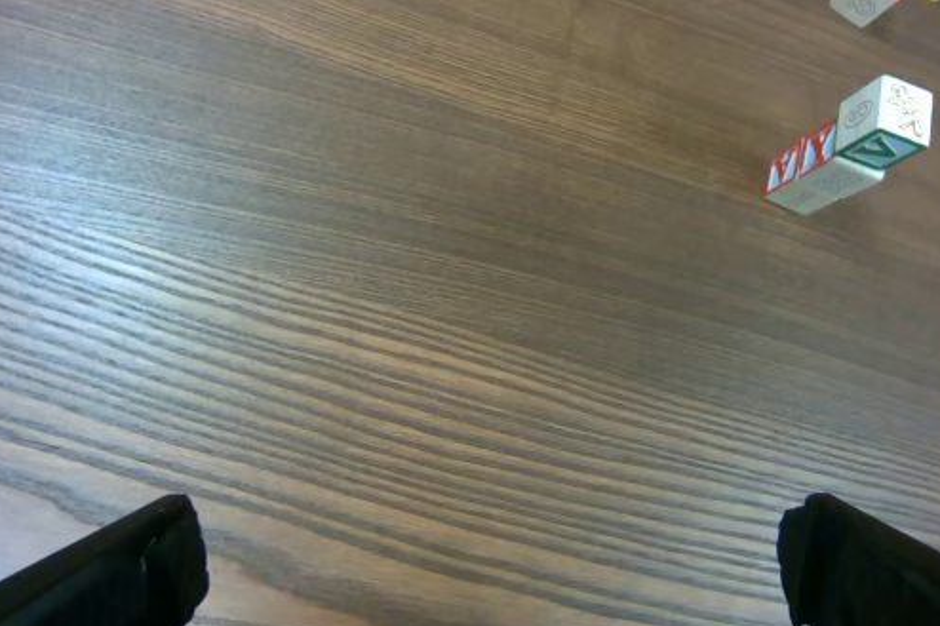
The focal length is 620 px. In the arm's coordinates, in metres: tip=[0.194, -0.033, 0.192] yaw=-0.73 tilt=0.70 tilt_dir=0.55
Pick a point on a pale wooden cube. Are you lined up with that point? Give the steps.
Pale wooden cube: pixel (887, 109)
Going straight down, the gripper lands at: (394, 468)
Offset right in the picture ≈ 0.217 m
Offset up in the picture ≈ 0.170 m
Picture right, in the arm's axes = (cos(yaw), sin(yaw)) = (cos(-0.73), sin(-0.73)) = (0.745, -0.667)
Picture up, in the arm's axes = (-sin(yaw), cos(yaw)) = (0.667, 0.745)
Move = offset right * picture right + offset up * picture up = 0.217 * (0.745, -0.667) + 0.170 * (0.667, 0.745) = (0.275, -0.018) m
Goal = tip + move = (0.194, -0.033) + (0.275, -0.018) = (0.469, -0.051) m
Length of the move = sqrt(0.275^2 + (-0.018)^2) = 0.276 m
Lined up (within 0.02 m)? 0.276 >= 0.02, so no
